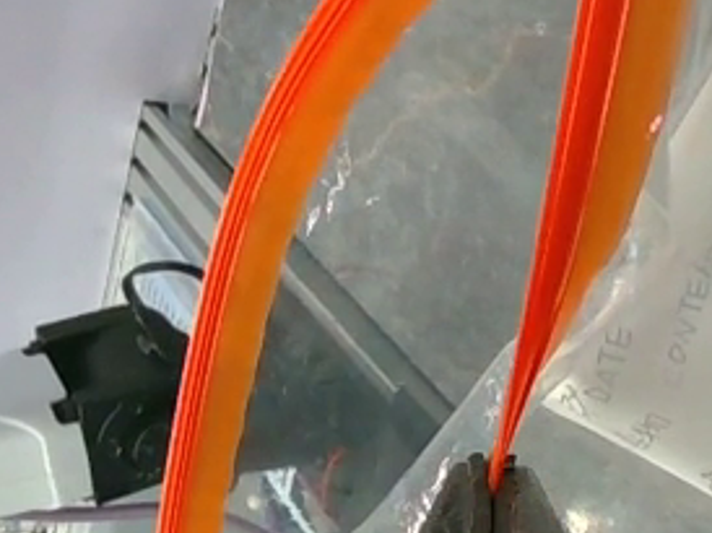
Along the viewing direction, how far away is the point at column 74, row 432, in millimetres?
467 mm

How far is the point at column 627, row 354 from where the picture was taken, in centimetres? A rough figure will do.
39 cm

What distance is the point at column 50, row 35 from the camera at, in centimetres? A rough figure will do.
73 cm

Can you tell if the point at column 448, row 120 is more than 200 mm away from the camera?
Yes

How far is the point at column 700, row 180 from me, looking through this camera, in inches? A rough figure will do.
14 in

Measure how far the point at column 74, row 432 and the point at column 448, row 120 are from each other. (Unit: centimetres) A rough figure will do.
22 cm

